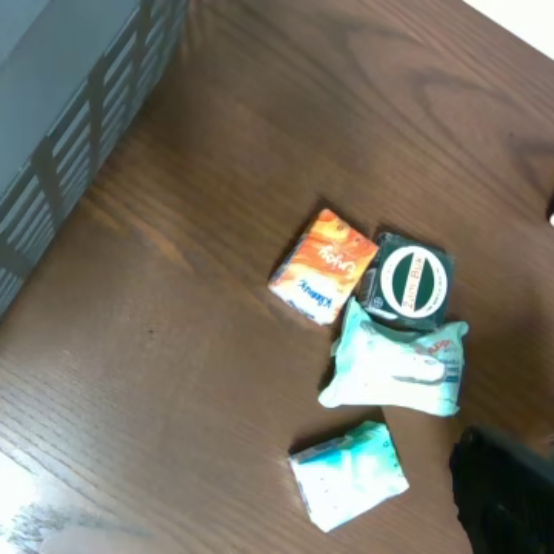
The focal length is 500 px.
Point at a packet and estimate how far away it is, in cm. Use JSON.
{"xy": [399, 367], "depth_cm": 36.5}
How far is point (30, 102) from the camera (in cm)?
11.0
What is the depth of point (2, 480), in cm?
34.4
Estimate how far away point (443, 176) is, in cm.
43.2
